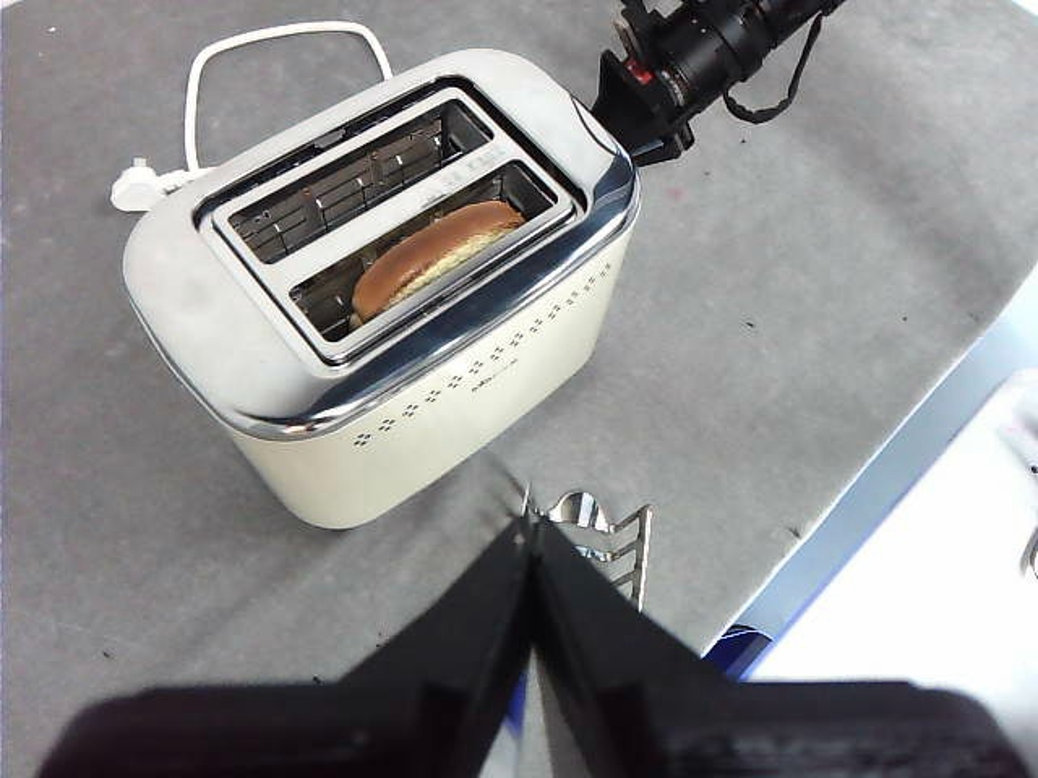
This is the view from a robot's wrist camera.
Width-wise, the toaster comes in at 9.7 inches.
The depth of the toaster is 13.5 inches.
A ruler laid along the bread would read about 3.7 inches.
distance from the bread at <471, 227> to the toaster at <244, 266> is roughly 4.3 inches
